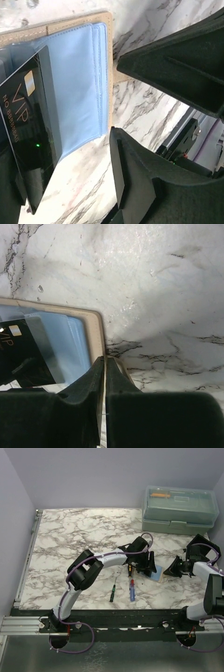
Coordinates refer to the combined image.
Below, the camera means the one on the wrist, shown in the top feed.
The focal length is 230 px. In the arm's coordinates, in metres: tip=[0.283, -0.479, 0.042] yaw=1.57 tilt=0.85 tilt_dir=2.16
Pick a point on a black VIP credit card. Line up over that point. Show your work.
Black VIP credit card: pixel (31, 127)
Going straight down, the gripper lands at: (59, 125)
Error right in the picture ≈ -0.030 m
Error up in the picture ≈ 0.017 m
Picture right, in the arm's axes = (cos(yaw), sin(yaw)) = (cos(1.57), sin(1.57)) = (0.001, 1.000)
Picture up, in the arm's axes = (-sin(yaw), cos(yaw)) = (-1.000, 0.001)
Move = error right × picture right + error up × picture up = -0.030 × (0.001, 1.000) + 0.017 × (-1.000, 0.001) = (-0.017, -0.030) m
Goal = tip + move = (0.283, -0.479) + (-0.017, -0.030) = (0.266, -0.509) m
Distance to move = √((-0.017)² + (-0.030)²) = 0.034 m
Lined up before moving (within 0.02 m)? 0.034 ≥ 0.02, so no
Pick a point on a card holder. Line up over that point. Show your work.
Card holder: pixel (10, 43)
Going straight down, the gripper lands at: (59, 125)
Error right in the picture ≈ -0.024 m
Error up in the picture ≈ 0.058 m
Picture right, in the arm's axes = (cos(yaw), sin(yaw)) = (cos(1.57), sin(1.57)) = (0.001, 1.000)
Picture up, in the arm's axes = (-sin(yaw), cos(yaw)) = (-1.000, 0.001)
Move = error right × picture right + error up × picture up = -0.024 × (0.001, 1.000) + 0.058 × (-1.000, 0.001) = (-0.058, -0.024) m
Goal = tip + move = (0.283, -0.479) + (-0.058, -0.024) = (0.225, -0.503) m
Distance to move = √((-0.058)² + (-0.024)²) = 0.063 m
Lined up before moving (within 0.02 m)? 0.063 ≥ 0.02, so no
